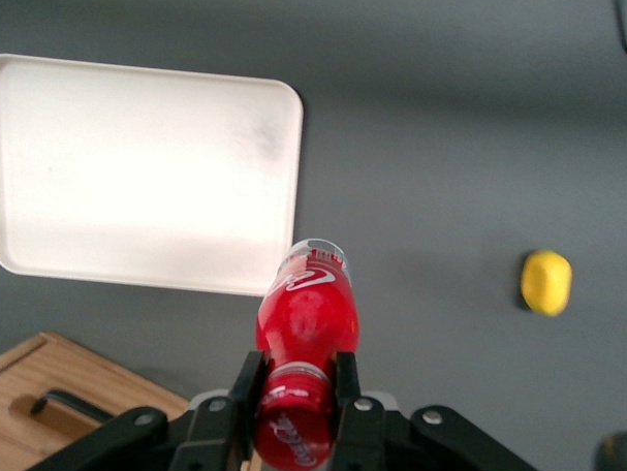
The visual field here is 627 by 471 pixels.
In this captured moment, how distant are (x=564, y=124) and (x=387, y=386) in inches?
16.34

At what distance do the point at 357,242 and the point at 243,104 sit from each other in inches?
8.78

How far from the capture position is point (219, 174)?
19.77 inches

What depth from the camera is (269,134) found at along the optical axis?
493mm

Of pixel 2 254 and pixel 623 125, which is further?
pixel 2 254

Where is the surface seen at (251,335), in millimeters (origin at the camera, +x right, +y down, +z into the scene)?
(-84, 136, 543)

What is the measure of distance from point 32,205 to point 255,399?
20.34 inches

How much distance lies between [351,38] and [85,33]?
316 millimetres

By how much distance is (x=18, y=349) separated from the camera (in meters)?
0.49

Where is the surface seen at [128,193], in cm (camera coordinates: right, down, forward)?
(-23.5, -5.3, 50.8)

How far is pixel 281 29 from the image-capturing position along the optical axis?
0.47 m

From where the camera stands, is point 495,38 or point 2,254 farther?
point 2,254

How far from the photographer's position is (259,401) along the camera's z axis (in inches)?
5.16

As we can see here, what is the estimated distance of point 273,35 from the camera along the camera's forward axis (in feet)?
1.55

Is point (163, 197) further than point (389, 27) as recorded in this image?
Yes

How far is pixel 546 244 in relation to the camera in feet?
1.70

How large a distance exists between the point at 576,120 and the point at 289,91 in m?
0.36

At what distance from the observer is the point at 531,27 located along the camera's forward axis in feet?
1.54

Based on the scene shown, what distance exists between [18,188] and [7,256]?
3.64 inches

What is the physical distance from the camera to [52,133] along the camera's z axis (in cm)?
49.4

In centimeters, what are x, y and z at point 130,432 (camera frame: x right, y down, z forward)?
(-4.5, 4.9, 9.8)

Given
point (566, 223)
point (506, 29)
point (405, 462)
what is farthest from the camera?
point (566, 223)

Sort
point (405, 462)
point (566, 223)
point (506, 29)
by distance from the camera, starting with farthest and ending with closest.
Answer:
point (566, 223), point (506, 29), point (405, 462)
